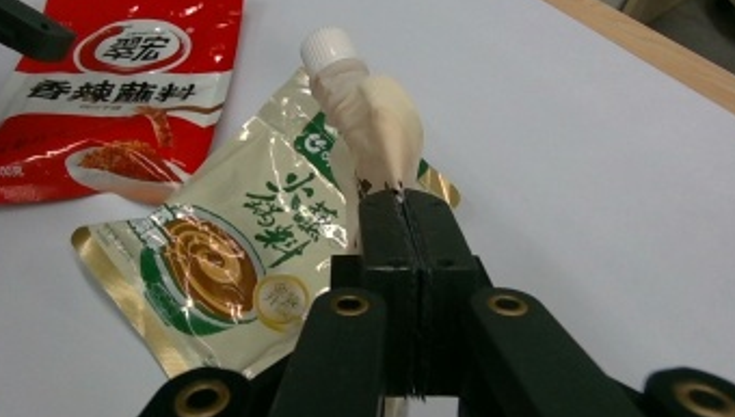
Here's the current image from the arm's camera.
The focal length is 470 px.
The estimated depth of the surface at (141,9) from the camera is 14.5 inches.
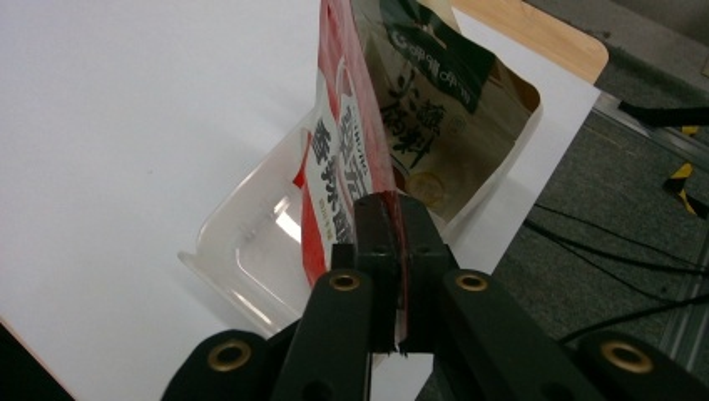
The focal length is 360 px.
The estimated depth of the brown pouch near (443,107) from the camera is 8.6 inches.
